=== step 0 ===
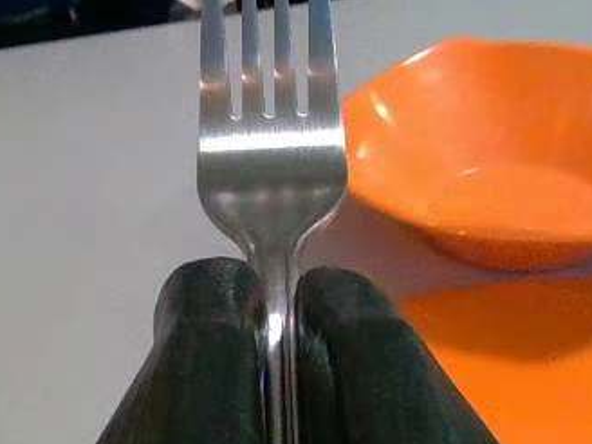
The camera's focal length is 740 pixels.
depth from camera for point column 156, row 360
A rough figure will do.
7 cm
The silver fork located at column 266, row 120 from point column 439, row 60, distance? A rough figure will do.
30 cm
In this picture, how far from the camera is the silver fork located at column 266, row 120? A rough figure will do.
13 cm
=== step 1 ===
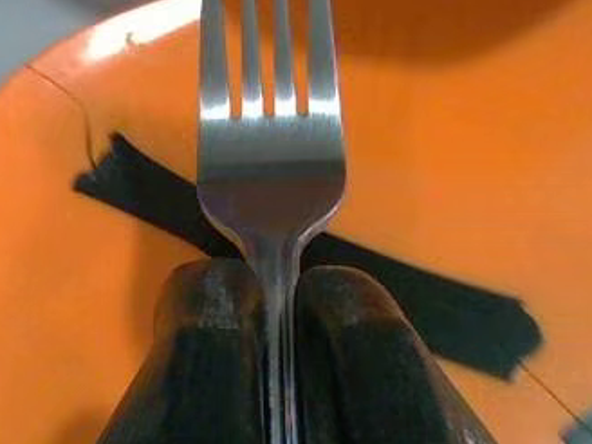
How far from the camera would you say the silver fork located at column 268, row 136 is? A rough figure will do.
13 cm
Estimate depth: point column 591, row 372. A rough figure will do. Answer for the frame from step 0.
28 cm
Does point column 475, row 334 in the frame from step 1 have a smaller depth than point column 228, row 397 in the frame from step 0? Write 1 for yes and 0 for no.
0
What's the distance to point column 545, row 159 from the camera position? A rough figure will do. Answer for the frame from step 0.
39 cm
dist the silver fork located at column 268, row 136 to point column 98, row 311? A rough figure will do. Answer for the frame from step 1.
4 cm
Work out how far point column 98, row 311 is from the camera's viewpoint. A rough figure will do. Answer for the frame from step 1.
13 cm
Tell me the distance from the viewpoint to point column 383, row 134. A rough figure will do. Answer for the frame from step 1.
16 cm
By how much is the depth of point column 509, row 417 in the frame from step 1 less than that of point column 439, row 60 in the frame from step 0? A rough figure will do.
28 cm
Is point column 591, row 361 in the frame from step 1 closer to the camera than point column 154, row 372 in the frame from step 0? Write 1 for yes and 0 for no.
0
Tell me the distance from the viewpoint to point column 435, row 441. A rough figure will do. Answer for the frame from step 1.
7 cm
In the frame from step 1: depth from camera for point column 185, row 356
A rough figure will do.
7 cm
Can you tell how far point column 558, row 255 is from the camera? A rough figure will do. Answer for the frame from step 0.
29 cm
